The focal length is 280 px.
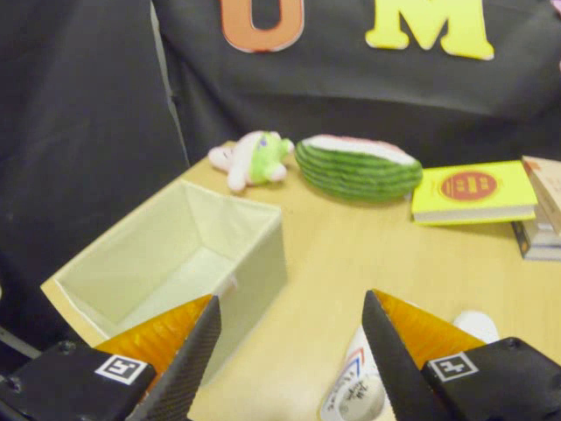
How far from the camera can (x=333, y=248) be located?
543 mm

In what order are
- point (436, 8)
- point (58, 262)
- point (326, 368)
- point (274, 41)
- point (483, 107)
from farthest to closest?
point (58, 262) → point (274, 41) → point (483, 107) → point (436, 8) → point (326, 368)

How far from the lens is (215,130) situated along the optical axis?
980 millimetres

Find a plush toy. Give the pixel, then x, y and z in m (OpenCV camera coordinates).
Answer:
(251, 159), at (-0.072, -0.143, 0.686)

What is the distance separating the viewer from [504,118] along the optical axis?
544 millimetres

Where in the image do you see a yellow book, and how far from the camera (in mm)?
(472, 192), 507 mm

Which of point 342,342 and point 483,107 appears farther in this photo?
point 483,107

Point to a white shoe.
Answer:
(356, 391)

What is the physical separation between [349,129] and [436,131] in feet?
0.851

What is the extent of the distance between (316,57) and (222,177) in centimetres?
49.2

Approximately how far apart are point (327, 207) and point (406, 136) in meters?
0.346

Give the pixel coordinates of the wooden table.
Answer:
(349, 278)

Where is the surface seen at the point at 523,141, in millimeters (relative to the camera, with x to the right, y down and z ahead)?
(697, -203, 551)

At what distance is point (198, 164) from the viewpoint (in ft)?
3.033

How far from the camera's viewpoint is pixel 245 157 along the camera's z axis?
70.1 cm

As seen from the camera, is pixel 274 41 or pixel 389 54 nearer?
pixel 389 54

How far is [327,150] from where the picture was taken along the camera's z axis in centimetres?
59.3

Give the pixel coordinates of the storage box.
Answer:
[174,261]

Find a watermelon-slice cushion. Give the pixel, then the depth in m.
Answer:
(360, 168), 0.563 m

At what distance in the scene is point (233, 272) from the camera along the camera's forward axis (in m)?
0.294

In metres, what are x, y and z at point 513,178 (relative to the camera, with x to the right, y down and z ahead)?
(0.515, -0.063, 0.460)

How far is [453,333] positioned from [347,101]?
2.526ft

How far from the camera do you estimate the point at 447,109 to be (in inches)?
24.30
